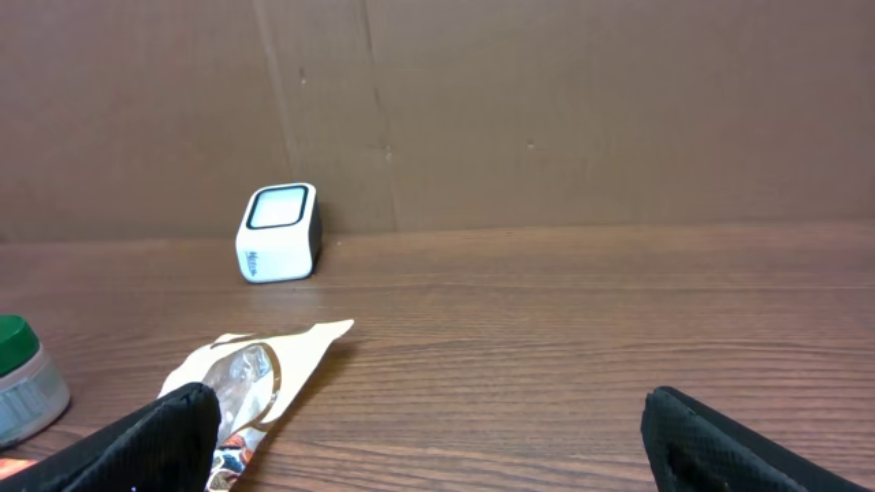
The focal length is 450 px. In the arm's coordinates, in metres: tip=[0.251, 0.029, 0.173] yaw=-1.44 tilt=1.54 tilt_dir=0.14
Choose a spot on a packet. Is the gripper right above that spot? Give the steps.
Packet: at (256, 368)
Going straight down, the gripper lands: below the image
Gap right in the image ≈ -0.153 m
Gap up in the image ≈ 0.193 m
Image right, in the arm's axes = (cos(yaw), sin(yaw)) = (cos(-1.44), sin(-1.44)) = (0.130, -0.991)
Image up, in the arm's axes = (-sin(yaw), cos(yaw)) = (0.991, 0.130)
Move = gap right × image right + gap up × image up = -0.153 × (0.130, -0.991) + 0.193 × (0.991, 0.130) = (0.171, 0.177) m
Goal = tip + move = (0.251, 0.029) + (0.171, 0.177) = (0.422, 0.206) m
Distance to move = √(0.171² + 0.177²) = 0.246 m
Lined up (within 0.02 m)? 0.246 ≥ 0.02, so no
